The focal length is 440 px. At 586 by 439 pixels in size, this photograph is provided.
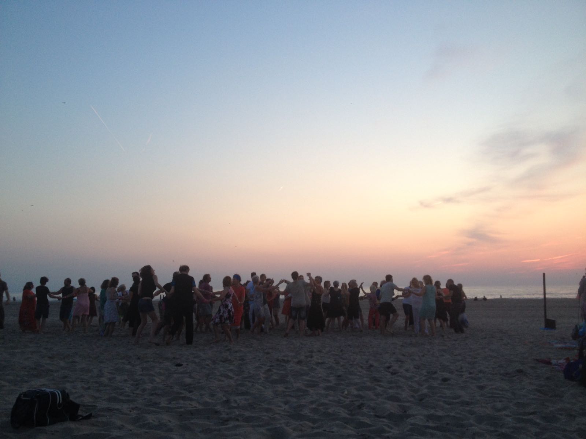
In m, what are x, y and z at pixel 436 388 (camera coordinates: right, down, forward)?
(1.97, 2.32, 6.03)

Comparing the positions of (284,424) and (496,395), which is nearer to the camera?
(284,424)

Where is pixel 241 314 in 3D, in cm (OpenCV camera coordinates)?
(-141, 262, 1208)

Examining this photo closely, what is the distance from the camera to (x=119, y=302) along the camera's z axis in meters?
14.1

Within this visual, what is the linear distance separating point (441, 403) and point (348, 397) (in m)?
1.11

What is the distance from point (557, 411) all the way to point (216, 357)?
575 centimetres

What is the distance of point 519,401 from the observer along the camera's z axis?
5.36 metres

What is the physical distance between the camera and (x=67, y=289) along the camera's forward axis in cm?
1394

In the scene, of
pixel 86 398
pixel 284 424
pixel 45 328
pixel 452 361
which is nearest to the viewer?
pixel 284 424

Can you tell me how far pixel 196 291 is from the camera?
10.7 m

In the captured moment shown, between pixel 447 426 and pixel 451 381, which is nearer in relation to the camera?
pixel 447 426

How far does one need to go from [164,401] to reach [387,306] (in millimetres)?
8848

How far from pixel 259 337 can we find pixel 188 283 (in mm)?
2938

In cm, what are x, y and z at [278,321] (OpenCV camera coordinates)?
(-53, 364, 1563)

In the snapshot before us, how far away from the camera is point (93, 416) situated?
4.59 metres

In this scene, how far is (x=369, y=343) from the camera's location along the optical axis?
36.4 feet

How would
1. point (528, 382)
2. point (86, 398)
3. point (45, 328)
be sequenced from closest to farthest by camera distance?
point (86, 398), point (528, 382), point (45, 328)

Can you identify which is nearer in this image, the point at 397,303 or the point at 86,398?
the point at 86,398

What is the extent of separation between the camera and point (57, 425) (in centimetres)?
421

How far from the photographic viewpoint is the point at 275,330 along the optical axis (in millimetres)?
14453

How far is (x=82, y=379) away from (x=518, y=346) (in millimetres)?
9394

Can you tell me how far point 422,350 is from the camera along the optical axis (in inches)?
386

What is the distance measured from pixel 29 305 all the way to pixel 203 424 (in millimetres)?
11762
